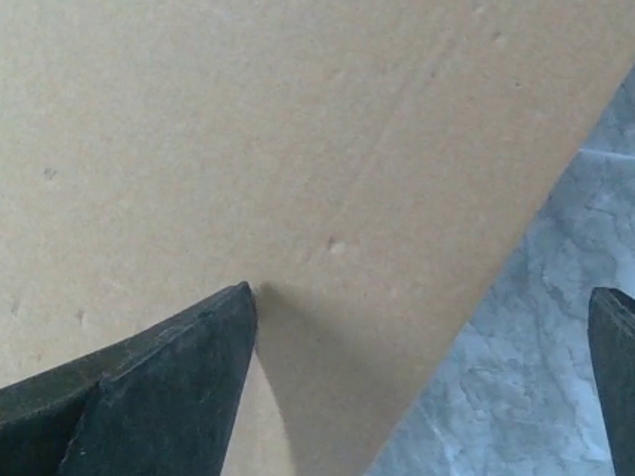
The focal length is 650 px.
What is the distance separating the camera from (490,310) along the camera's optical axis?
20.2 cm

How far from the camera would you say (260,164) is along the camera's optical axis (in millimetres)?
151

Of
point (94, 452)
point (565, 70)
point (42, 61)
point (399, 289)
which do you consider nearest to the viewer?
point (94, 452)

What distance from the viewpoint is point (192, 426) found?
0.122m

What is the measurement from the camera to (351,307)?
0.493 feet

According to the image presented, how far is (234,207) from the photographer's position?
15.6cm

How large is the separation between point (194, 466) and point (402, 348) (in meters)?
0.051

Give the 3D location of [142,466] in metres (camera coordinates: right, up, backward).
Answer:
(-0.025, -0.034, -0.103)

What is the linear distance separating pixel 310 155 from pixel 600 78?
0.065m

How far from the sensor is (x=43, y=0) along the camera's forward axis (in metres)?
0.162

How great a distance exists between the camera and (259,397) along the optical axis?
16.3 cm

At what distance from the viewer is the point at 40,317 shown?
0.180m

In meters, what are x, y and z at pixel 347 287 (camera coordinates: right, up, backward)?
(0.007, -0.011, -0.150)

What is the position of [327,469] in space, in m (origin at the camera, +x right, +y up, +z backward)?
(0.003, -0.056, -0.160)

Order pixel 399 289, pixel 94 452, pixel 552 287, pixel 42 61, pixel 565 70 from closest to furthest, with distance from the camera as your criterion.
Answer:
1. pixel 94 452
2. pixel 565 70
3. pixel 399 289
4. pixel 42 61
5. pixel 552 287

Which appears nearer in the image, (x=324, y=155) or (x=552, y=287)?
(x=324, y=155)

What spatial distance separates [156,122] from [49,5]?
3.7cm

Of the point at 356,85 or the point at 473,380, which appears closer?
the point at 356,85

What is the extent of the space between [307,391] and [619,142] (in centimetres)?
11.4

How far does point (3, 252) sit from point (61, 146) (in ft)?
0.108

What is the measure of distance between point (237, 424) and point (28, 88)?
0.095 metres

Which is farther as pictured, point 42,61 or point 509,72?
point 42,61

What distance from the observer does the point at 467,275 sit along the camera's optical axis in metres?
0.139
